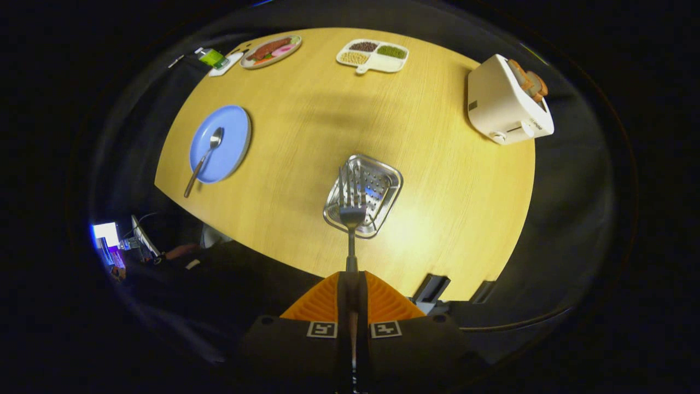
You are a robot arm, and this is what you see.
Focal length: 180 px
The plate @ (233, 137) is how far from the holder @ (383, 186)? 34.5 cm.
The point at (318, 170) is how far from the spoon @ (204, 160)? 31.2 cm.
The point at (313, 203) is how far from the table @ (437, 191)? 22.3 cm.
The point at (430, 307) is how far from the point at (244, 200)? 48.4 cm.
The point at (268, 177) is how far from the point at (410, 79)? 37.9 cm.
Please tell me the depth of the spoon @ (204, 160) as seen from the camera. 31.2 cm.
